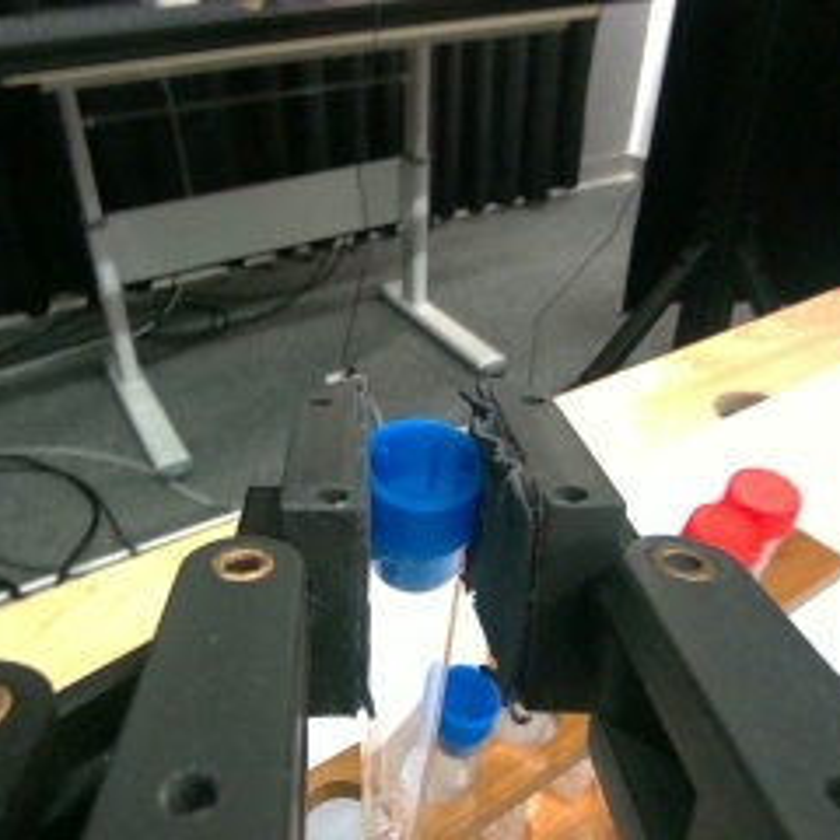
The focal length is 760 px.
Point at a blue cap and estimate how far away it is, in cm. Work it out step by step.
Location: (421, 481)
Edges: (425, 418), (425, 589)
Size in the image = 589 - 418 = 171 px
Actual size ~ 2.2 cm
Distance from the camera = focal length * actual size / size in the image = 760 * 2.2 / 171 = 9.8 cm
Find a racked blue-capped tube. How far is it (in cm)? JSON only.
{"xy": [463, 701], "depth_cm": 17.5}
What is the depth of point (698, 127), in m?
1.36
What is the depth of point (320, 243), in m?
2.30
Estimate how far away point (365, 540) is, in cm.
7.8
